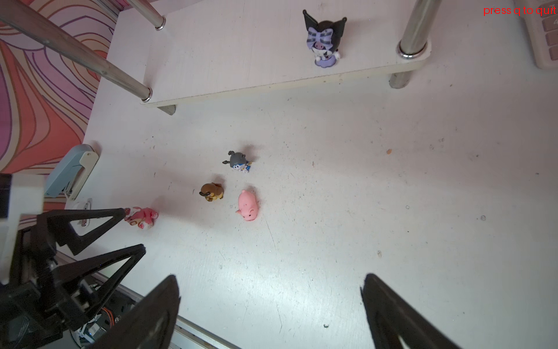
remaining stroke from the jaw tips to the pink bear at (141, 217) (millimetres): 257
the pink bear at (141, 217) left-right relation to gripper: left
